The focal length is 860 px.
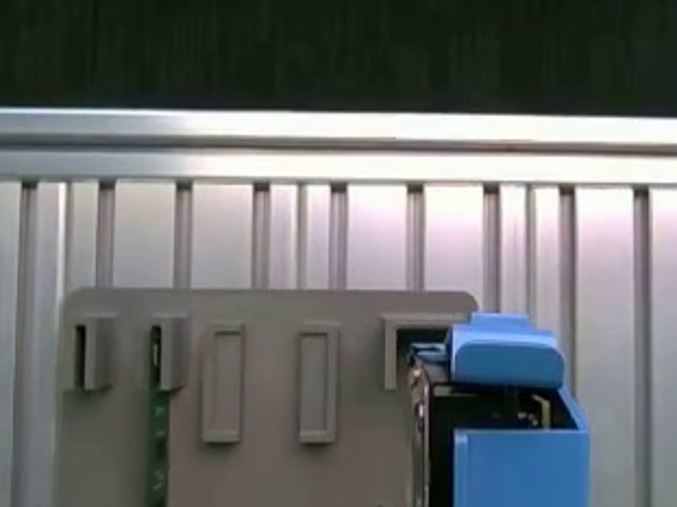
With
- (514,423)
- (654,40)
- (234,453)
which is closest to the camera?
(514,423)

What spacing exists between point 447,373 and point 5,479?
375mm

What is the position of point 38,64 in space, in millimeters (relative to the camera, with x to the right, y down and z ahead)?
(-436, -277, 1317)

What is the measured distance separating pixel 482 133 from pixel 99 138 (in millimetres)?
198

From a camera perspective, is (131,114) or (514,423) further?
(131,114)

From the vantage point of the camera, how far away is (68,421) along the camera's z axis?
44.1 cm

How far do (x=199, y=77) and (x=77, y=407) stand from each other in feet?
3.026

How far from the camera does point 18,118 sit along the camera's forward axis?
1.512 ft

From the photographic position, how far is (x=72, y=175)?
1.503ft

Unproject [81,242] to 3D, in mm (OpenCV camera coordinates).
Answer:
(-129, -5, 454)

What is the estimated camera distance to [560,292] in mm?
441

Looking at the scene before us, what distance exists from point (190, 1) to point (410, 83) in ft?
1.141

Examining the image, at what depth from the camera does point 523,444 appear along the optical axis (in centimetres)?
11.5

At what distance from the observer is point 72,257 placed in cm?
45.4

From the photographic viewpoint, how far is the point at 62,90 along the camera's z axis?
1.310 metres

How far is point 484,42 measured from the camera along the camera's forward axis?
1273 millimetres

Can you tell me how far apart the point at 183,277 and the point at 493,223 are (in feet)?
0.531

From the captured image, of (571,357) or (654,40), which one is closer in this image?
(571,357)

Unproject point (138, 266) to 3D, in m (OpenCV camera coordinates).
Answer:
(-0.101, 0.007, 0.452)

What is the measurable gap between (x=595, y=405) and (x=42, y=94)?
1088mm

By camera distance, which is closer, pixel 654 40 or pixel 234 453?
pixel 234 453

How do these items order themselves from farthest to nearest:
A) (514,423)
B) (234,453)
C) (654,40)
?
1. (654,40)
2. (234,453)
3. (514,423)

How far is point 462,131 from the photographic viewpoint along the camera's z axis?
0.447 metres
